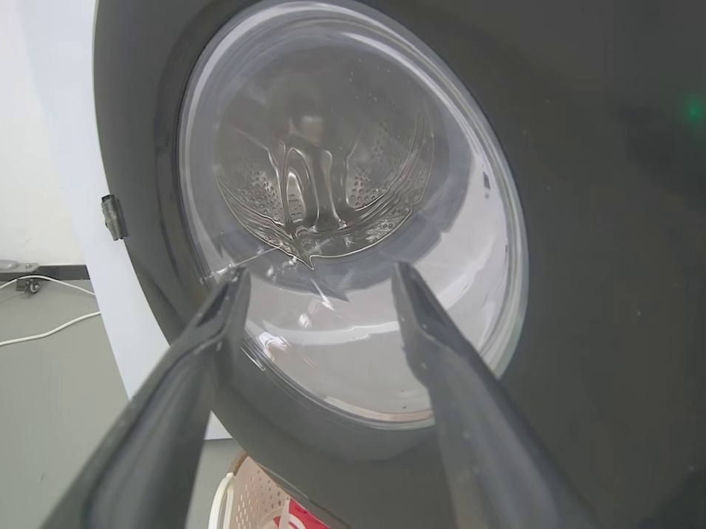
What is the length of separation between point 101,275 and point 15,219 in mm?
818

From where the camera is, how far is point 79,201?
37.8 cm

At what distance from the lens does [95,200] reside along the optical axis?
377mm

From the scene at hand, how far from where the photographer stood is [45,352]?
0.789m

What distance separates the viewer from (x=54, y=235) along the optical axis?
3.177ft

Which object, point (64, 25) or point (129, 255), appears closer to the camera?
point (64, 25)

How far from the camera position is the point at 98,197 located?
37.4 cm

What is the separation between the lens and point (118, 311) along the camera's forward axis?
0.455 m

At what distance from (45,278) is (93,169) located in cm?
93.0

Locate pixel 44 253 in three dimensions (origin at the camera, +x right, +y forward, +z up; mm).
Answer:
(-912, 991, 30)

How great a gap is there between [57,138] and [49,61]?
0.243 ft

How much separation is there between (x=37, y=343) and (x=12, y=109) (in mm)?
578

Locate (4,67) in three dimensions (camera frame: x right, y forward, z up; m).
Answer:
(-0.816, 0.747, 0.464)

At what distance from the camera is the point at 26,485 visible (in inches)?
21.14

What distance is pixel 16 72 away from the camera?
75.6 centimetres

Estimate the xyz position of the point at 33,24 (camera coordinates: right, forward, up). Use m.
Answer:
(-0.291, 0.291, 0.219)

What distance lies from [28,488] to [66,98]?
24.20 inches

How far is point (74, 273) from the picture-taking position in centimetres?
104.1

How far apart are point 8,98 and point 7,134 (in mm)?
90
